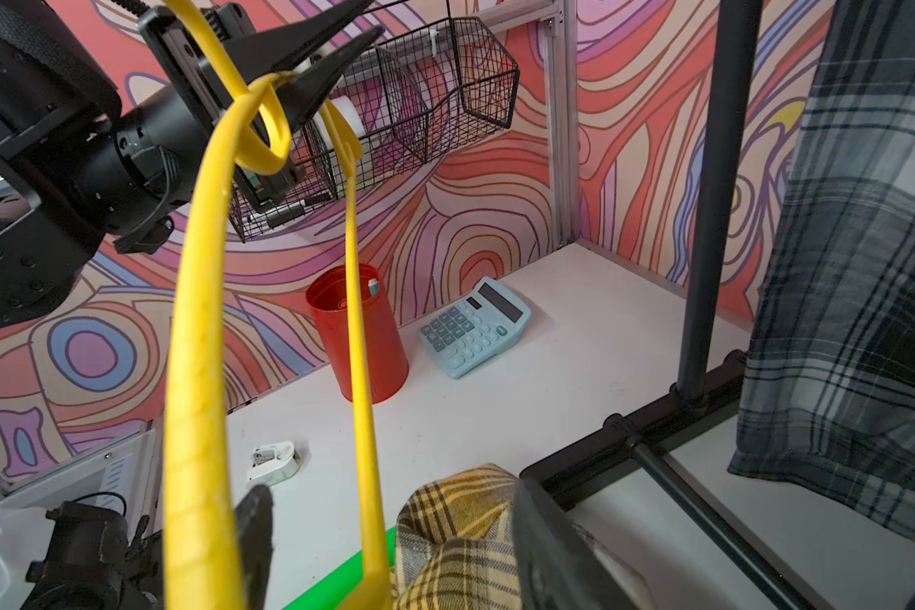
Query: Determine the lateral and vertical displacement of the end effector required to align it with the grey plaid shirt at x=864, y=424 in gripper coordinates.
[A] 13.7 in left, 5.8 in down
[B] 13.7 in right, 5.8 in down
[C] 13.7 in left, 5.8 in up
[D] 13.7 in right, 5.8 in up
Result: [B] 13.7 in right, 5.8 in down
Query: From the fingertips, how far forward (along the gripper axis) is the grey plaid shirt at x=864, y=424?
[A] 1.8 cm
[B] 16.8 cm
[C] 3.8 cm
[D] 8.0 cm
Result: [B] 16.8 cm
